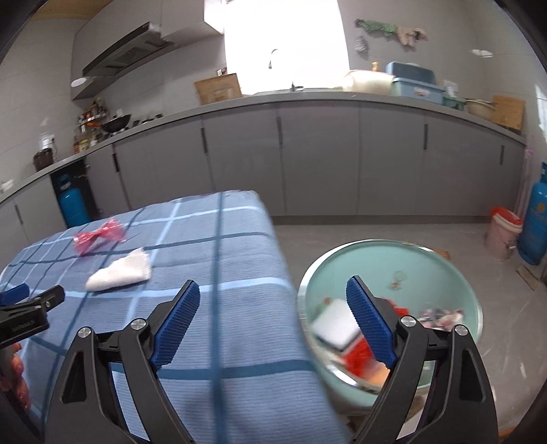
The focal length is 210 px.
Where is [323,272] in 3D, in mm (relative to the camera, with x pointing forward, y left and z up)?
(245, -63, -58)

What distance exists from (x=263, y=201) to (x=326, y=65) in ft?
3.840

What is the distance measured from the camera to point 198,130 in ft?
3.551

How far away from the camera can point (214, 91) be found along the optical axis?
1316 mm

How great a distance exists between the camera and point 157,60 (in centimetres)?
130.4

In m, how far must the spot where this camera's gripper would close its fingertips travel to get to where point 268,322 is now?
0.073

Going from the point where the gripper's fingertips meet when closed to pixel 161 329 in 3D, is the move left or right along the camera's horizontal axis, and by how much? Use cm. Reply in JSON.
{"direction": "left", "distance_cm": 4.3}

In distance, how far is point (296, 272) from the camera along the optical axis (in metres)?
0.977

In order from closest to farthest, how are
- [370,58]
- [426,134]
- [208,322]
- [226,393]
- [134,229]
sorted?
[226,393]
[208,322]
[134,229]
[426,134]
[370,58]

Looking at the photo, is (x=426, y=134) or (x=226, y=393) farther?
(x=426, y=134)

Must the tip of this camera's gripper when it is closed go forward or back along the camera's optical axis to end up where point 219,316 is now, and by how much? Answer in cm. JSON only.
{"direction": "forward", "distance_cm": 5.9}

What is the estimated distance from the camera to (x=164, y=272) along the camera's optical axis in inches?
9.93

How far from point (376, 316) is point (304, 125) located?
1079mm

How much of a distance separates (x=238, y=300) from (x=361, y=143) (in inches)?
41.77

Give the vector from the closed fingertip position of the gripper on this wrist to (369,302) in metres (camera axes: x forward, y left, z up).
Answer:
(-0.045, -0.044, 0.001)

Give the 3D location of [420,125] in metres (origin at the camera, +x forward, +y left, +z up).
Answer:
(0.854, -0.826, 0.544)

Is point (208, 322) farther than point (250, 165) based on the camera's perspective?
No

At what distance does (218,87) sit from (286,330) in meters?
1.640

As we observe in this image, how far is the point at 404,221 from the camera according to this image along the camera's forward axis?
3.797 ft

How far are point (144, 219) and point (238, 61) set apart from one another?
1556mm

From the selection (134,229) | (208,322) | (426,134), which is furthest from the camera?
(426,134)

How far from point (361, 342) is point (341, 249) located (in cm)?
12.1

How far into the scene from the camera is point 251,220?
0.363 meters

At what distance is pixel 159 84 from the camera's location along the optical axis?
1427 millimetres

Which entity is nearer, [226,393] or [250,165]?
[226,393]

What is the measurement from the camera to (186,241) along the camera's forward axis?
1.038 feet

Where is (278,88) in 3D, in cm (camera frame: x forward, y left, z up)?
(136.5, -6.0, 102.6)
